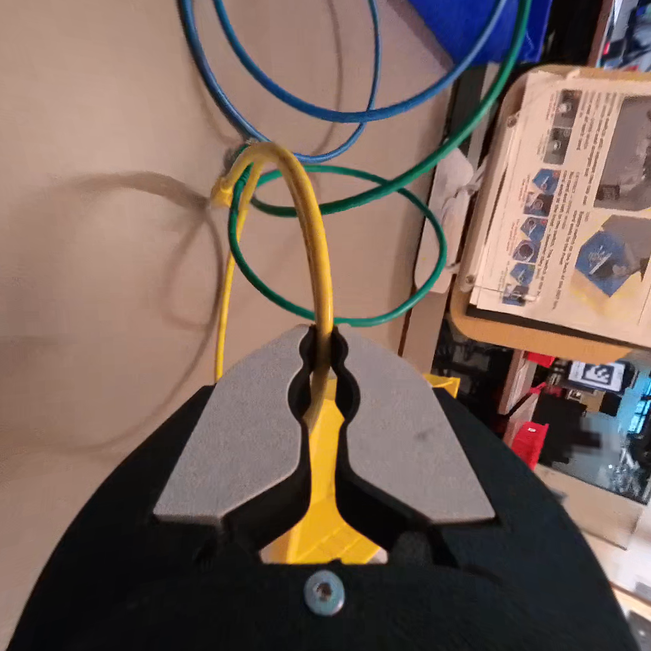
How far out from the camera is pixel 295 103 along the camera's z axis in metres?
0.249

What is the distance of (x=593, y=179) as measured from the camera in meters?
0.442

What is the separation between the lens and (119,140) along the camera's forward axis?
0.214 metres

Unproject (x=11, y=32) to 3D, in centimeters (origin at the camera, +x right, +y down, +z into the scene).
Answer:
(-14.7, -13.6, 17.2)

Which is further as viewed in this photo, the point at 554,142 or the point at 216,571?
the point at 554,142

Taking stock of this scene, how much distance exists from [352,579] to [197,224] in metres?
0.259

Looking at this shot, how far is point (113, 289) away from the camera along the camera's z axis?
224 millimetres

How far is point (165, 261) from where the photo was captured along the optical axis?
0.248m

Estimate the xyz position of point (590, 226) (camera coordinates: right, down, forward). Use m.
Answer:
(0.330, -0.121, 0.446)

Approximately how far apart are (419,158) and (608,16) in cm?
157.0

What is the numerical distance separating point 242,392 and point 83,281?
17.7 centimetres

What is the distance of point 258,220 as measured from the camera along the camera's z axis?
11.96 inches

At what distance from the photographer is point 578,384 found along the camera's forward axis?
87.68 inches

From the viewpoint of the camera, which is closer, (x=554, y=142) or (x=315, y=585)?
(x=315, y=585)

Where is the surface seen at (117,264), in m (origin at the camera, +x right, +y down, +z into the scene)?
(-0.133, -0.038, 0.224)

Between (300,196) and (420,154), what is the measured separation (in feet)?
1.466

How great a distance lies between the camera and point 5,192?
178mm

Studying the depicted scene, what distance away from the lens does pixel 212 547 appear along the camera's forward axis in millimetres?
58

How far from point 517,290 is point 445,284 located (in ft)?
0.688

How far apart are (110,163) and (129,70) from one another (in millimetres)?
54
